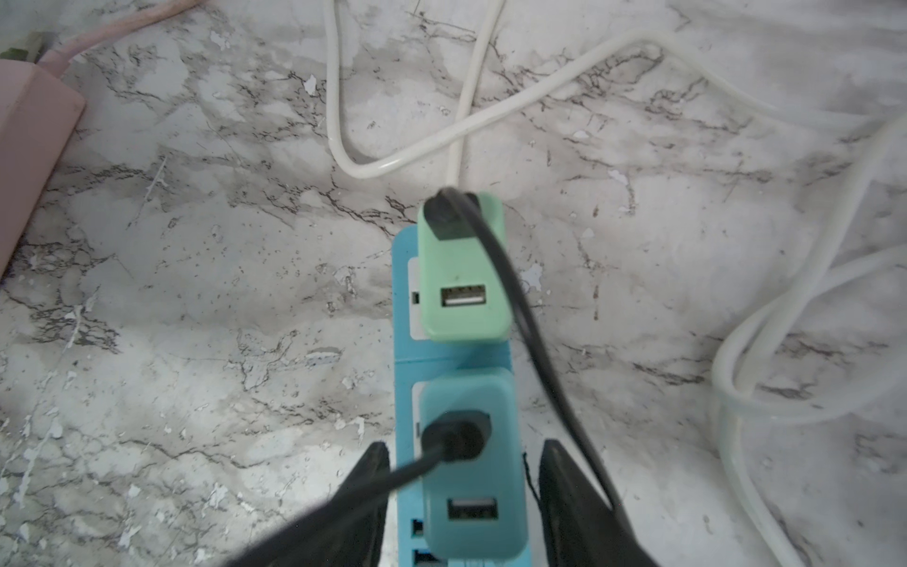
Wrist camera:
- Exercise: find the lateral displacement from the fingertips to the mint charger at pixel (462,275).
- right by 0.1 centimetres
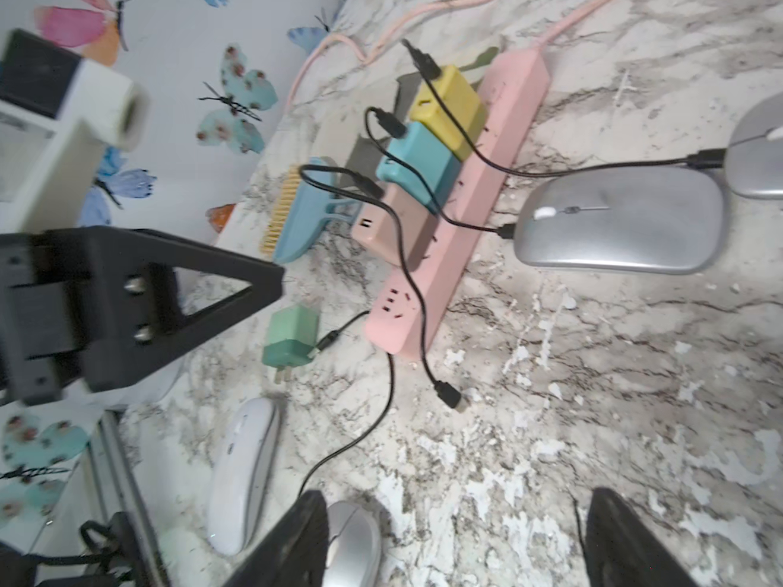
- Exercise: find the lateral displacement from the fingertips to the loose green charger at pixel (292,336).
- left by 13.2 centimetres
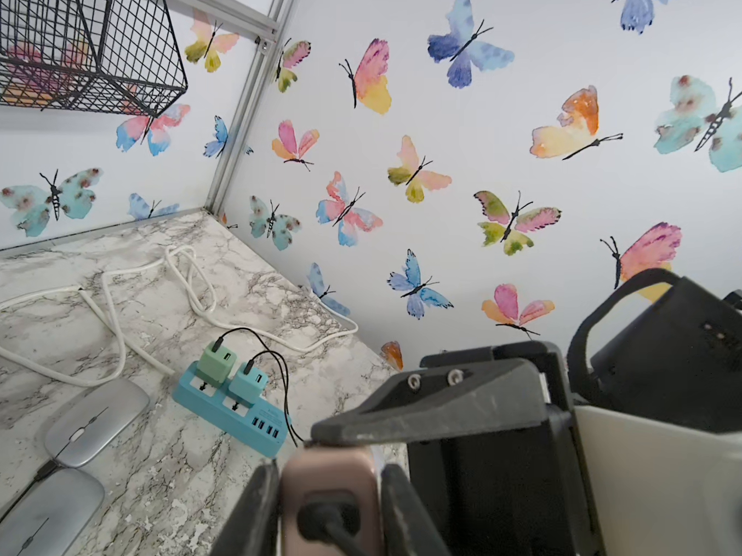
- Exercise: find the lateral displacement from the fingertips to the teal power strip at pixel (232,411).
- left by 12.0 centimetres
